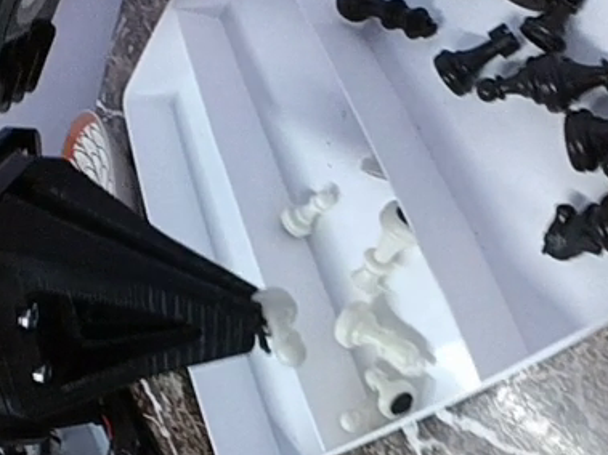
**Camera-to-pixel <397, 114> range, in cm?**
Close to 20.4 centimeters.

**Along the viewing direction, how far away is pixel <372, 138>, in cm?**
The camera is 18.4 centimeters from pixel <372, 138>.

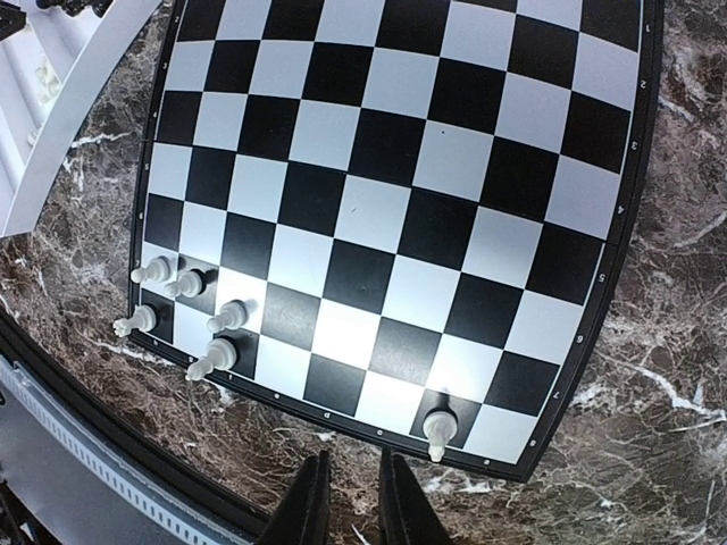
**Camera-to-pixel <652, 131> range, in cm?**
Close to 13.8 centimeters.

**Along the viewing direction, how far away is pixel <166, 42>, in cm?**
The camera is 19.4 centimeters from pixel <166, 42>.

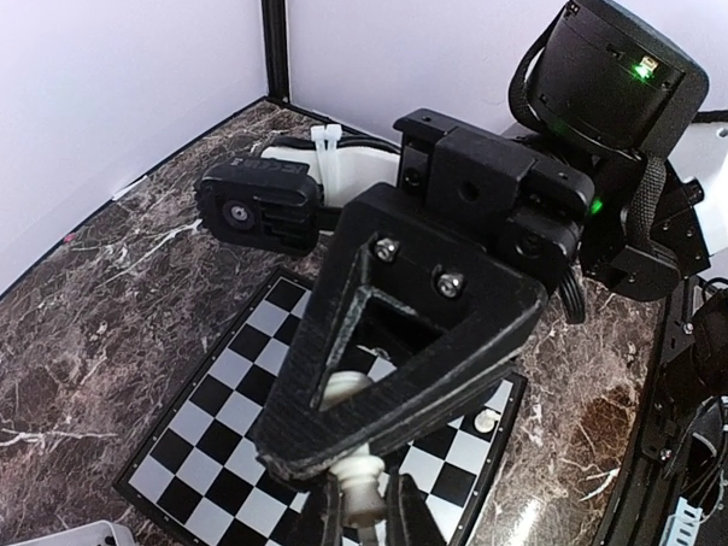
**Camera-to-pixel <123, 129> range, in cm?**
Close to 49.8 centimeters.

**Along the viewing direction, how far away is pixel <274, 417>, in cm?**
The camera is 9.0 centimeters from pixel <274, 417>.

